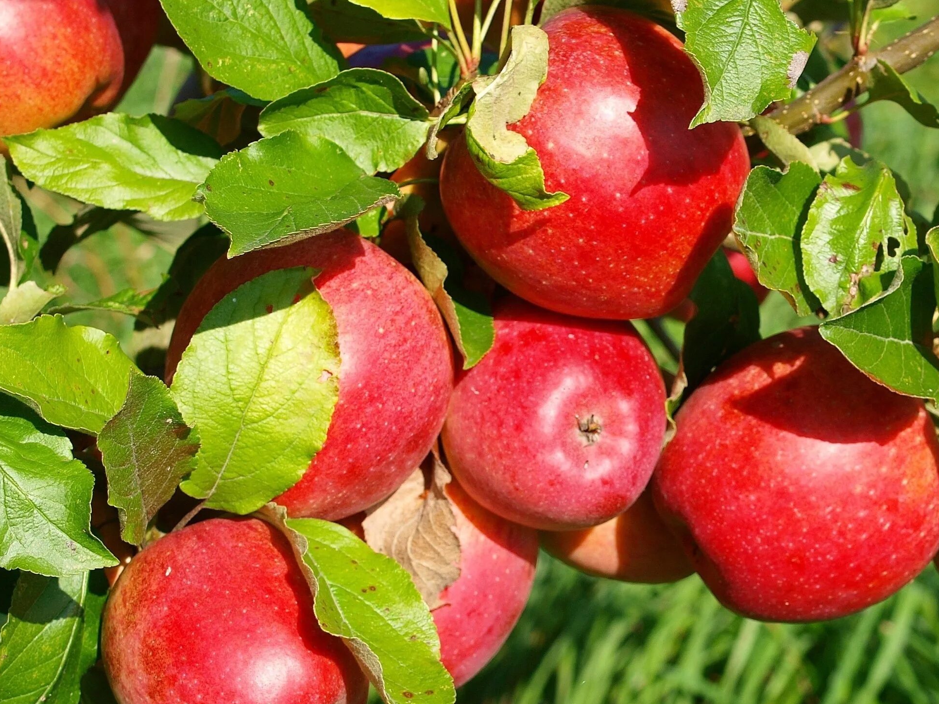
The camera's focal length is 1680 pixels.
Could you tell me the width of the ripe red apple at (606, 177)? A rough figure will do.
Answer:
8 centimeters
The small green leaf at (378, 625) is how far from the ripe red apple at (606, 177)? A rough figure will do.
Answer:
12 centimeters
